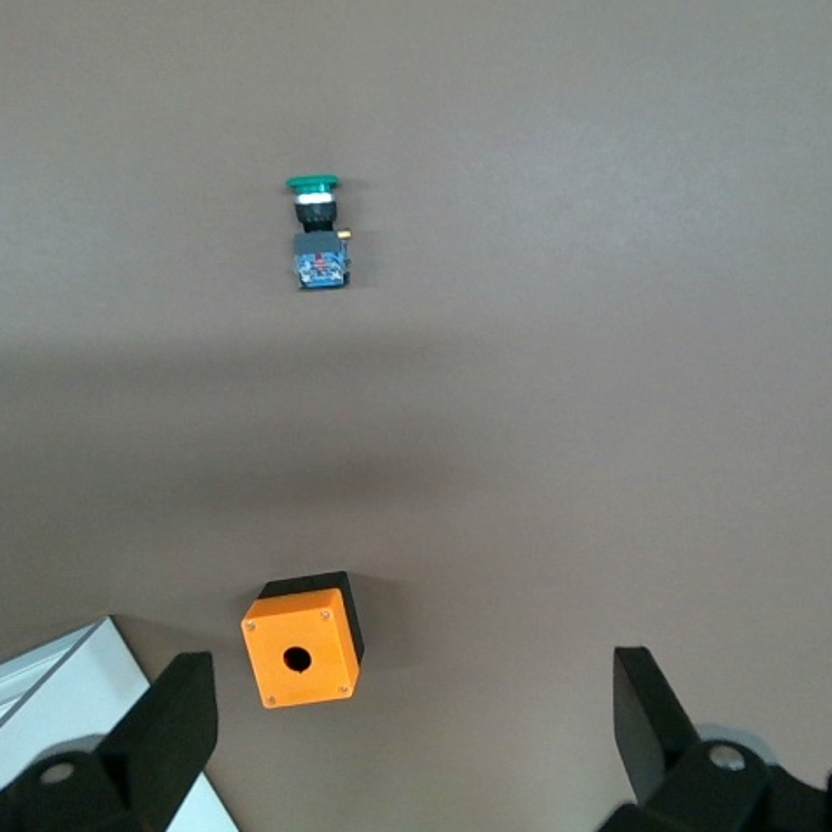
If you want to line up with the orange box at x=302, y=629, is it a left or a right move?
left
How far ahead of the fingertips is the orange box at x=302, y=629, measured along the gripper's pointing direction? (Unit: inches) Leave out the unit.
13
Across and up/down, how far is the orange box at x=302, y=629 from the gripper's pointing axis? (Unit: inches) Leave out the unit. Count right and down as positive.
[-4, 6]
